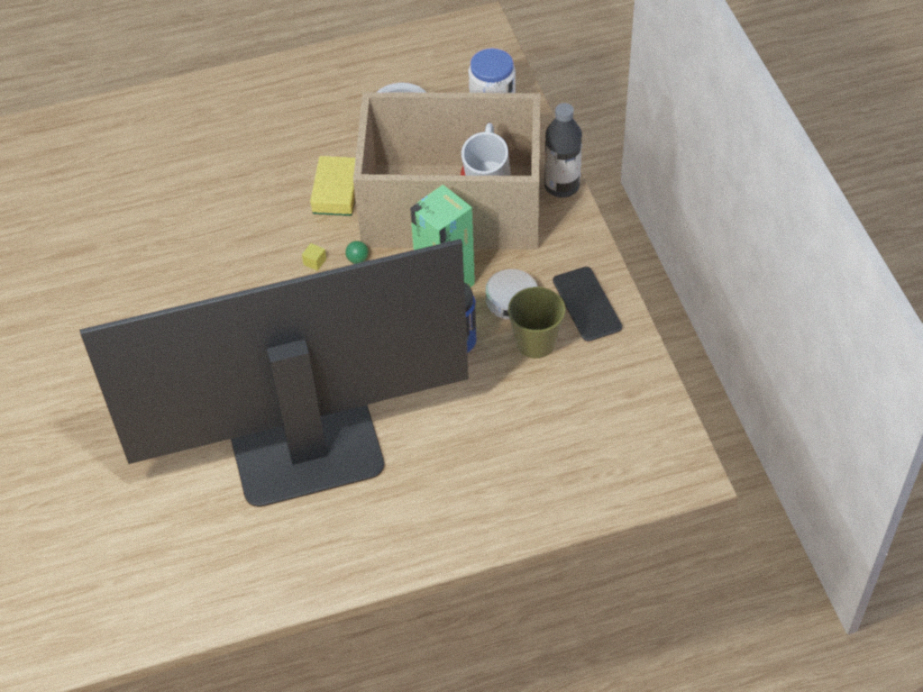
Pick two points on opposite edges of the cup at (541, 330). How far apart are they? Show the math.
Actual size ≈ 11.1 cm
Edge pixels: (531, 287), (547, 355)
Size in the image = √((547 − 531)² + (355 − 287)²) = 70 px
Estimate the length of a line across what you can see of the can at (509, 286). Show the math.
Actual size ≈ 8.9 cm
Edge pixels: (490, 310), (522, 270)
Size in the image = √((522 − 490)² + (310 − 270)²) = 51 px
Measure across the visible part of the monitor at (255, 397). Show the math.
Actual size ≈ 52.4 cm
Edge pixels: (116, 431), (466, 347)
Size in the image = √((466 − 116)² + (431 − 347)²) = 360 px
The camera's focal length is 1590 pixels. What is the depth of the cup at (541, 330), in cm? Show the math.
Depth = focal length × actual size / size in the image = 1590 × 11.1 / 70 = 252.1 cm
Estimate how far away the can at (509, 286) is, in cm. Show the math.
Depth = focal length × actual size / size in the image = 1590 × 8.9 / 51 = 277.5 cm
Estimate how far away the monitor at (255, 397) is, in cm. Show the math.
Depth = focal length × actual size / size in the image = 1590 × 52.4 / 360 = 231.4 cm
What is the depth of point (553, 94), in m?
3.79
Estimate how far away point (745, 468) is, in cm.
315.6
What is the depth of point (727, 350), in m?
3.19
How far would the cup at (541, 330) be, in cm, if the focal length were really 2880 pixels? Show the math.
Depth = focal length × actual size / size in the image = 2880 × 11.1 / 70 = 456.7 cm
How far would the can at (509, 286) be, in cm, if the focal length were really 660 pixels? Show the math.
Depth = focal length × actual size / size in the image = 660 × 8.9 / 51 = 115.2 cm
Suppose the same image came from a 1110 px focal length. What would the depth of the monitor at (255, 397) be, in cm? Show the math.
Depth = focal length × actual size / size in the image = 1110 × 52.4 / 360 = 161.6 cm
